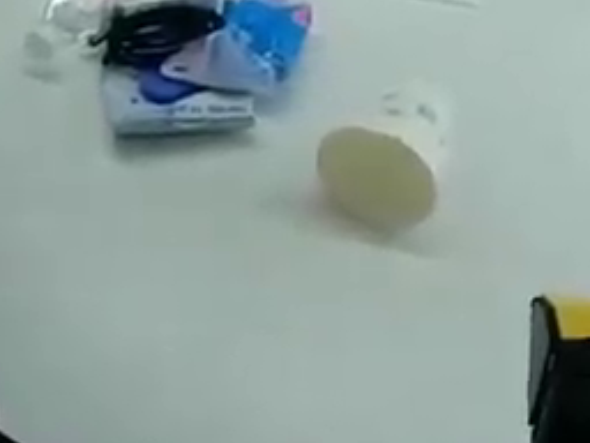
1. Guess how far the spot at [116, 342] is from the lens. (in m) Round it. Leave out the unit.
0.24
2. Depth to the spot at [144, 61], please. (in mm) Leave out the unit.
386
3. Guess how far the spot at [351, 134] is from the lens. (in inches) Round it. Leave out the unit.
11
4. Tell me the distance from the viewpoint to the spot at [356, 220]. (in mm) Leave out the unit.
303
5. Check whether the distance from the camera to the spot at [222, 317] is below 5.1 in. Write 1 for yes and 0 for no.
0
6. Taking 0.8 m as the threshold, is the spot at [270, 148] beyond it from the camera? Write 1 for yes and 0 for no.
0
